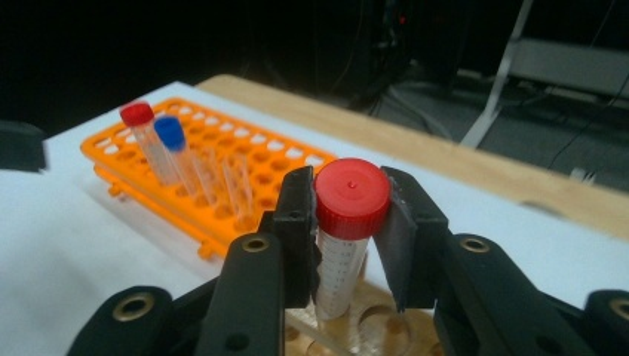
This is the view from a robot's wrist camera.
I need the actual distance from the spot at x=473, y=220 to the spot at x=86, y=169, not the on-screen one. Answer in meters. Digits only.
0.419
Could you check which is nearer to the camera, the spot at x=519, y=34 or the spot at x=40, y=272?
spot at x=40, y=272
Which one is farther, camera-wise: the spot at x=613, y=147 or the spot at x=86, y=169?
spot at x=613, y=147
